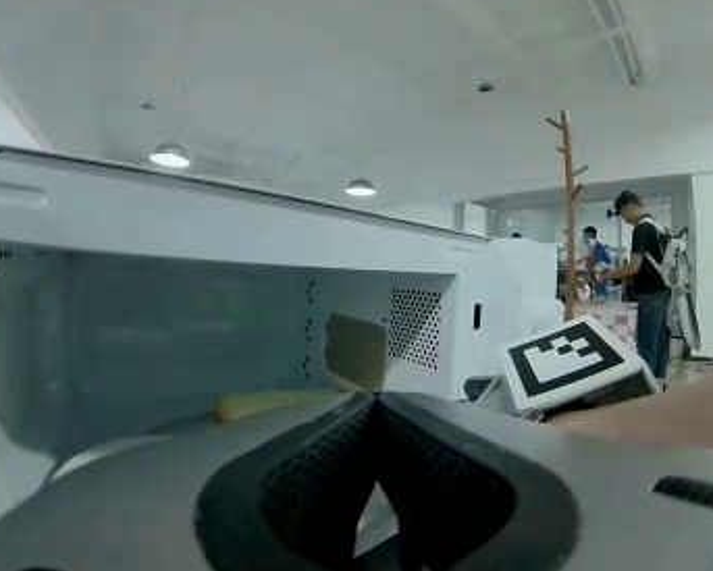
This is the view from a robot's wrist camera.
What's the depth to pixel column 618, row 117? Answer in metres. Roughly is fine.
2.84 metres

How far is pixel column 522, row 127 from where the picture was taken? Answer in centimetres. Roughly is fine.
373 centimetres

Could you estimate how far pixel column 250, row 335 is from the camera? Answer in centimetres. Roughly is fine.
39 centimetres

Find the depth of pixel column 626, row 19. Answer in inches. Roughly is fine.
67 inches

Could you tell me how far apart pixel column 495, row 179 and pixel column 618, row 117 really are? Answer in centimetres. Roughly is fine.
187 centimetres

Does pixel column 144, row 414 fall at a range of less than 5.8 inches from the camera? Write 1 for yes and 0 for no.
0

